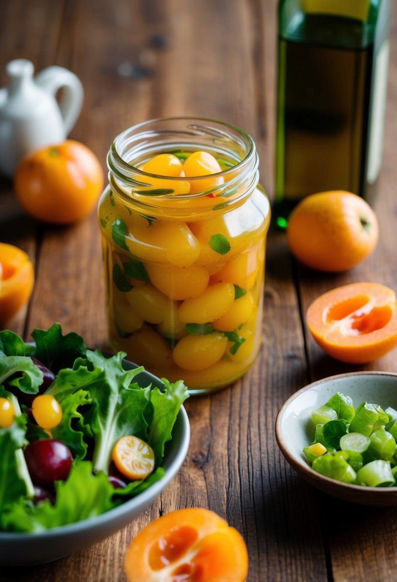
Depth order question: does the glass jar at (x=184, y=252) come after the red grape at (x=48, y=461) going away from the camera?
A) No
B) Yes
B
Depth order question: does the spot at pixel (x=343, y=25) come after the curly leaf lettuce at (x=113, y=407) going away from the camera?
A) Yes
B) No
A
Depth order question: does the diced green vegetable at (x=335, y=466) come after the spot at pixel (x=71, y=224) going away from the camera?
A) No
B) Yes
A
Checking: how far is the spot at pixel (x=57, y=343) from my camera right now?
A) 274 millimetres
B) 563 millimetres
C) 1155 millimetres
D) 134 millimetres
B
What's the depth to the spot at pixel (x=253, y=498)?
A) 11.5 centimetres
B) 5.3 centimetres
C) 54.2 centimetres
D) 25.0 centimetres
C
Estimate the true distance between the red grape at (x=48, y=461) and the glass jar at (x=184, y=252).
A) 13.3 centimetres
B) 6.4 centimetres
A
